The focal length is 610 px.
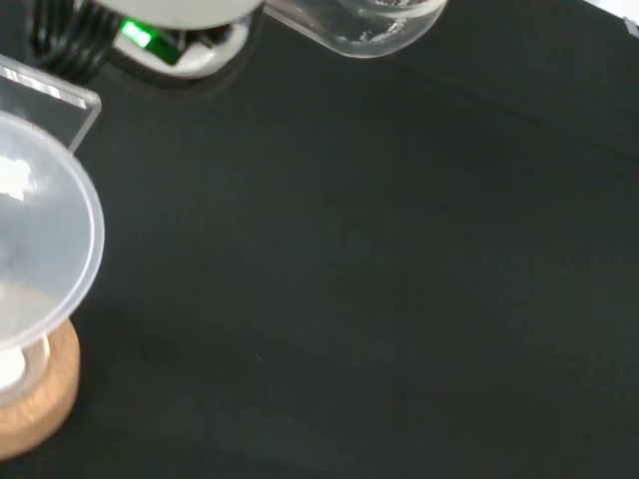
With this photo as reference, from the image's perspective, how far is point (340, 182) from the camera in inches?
19.94

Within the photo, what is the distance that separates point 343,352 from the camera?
41.1cm

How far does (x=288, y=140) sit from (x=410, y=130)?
0.433 feet

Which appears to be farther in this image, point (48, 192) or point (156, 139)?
point (156, 139)

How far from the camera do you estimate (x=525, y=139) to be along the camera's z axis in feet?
2.08

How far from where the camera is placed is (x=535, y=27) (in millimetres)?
787

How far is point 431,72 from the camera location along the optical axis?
2.127 feet

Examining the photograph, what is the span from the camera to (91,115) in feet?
1.50

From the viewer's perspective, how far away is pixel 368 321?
43.4cm

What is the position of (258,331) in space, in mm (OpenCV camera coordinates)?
(-42, 60, 399)

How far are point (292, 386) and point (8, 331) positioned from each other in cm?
21.0

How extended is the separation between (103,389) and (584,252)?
42.6 cm

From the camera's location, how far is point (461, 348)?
447 millimetres

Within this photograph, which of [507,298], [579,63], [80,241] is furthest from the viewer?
[579,63]

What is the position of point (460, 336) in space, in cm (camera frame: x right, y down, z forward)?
(10.3, 7.2, 45.4)

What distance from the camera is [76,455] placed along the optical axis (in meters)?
0.32

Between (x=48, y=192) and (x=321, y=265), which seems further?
(x=321, y=265)

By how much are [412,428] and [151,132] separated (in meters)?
0.29

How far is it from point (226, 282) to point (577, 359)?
0.28 metres

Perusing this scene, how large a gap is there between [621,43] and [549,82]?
213 mm

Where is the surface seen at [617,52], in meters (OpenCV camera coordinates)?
(0.396, -0.253, 0.826)

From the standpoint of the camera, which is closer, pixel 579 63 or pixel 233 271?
pixel 233 271

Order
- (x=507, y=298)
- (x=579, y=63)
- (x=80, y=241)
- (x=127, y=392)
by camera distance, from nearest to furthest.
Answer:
1. (x=80, y=241)
2. (x=127, y=392)
3. (x=507, y=298)
4. (x=579, y=63)
